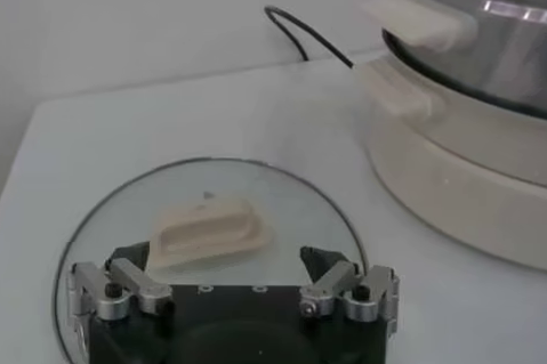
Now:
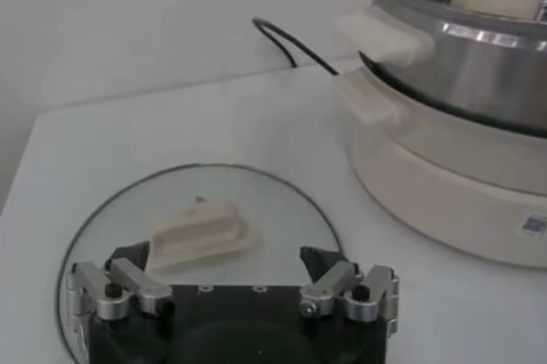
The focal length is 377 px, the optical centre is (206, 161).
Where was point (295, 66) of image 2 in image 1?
[306, 60]
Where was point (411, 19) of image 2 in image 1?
out of view
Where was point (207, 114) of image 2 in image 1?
[215, 106]
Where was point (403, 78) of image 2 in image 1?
[437, 65]
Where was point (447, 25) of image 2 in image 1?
[489, 4]
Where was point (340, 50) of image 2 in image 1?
[352, 46]
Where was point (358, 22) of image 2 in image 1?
[387, 3]
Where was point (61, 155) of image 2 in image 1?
[60, 147]
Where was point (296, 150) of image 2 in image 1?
[310, 145]
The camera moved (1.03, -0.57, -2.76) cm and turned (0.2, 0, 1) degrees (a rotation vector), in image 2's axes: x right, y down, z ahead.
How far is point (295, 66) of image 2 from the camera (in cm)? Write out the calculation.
Match in image 1: (306, 60)
Lens distortion: small
With the camera's turn undone = (306, 60) rotated by (-0.2, 0, -1) degrees = (304, 60)
Parallax in x = 304 − 295 = 9 px, too small to triangulate
Depth ≈ 68.0 cm
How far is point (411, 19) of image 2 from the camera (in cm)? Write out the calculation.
Match in image 1: out of view, so can't triangulate
Depth ≈ 28.9 cm
